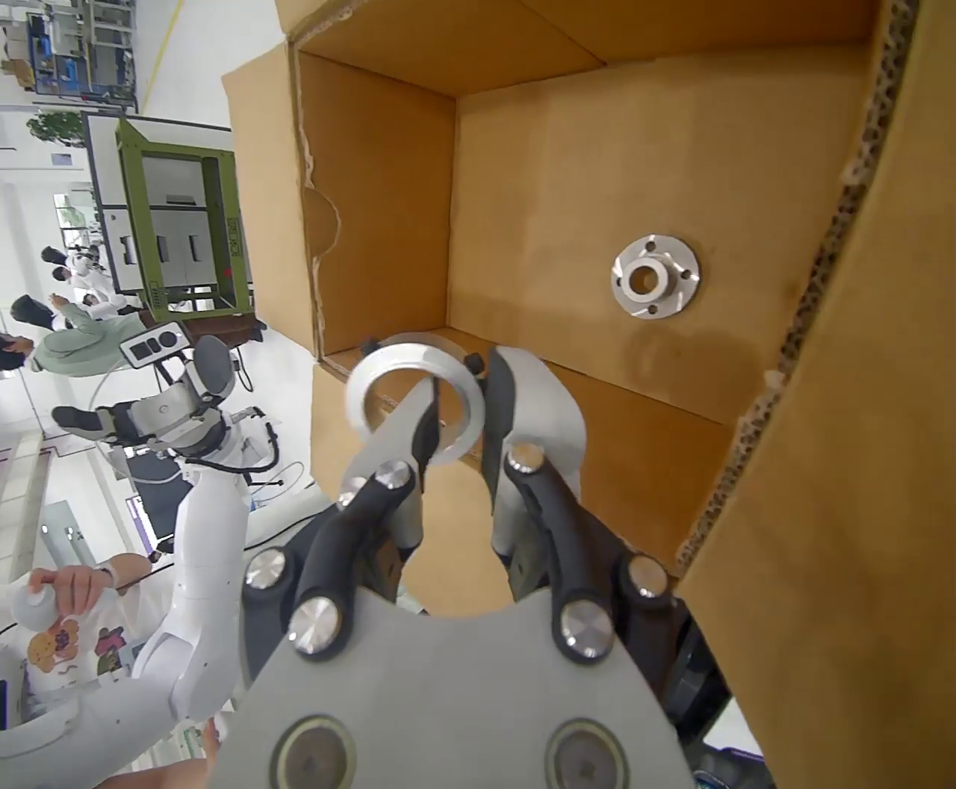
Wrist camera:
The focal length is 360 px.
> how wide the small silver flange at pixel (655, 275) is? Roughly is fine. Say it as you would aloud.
six centimetres
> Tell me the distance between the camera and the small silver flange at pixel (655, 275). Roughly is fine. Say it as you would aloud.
twenty-five centimetres
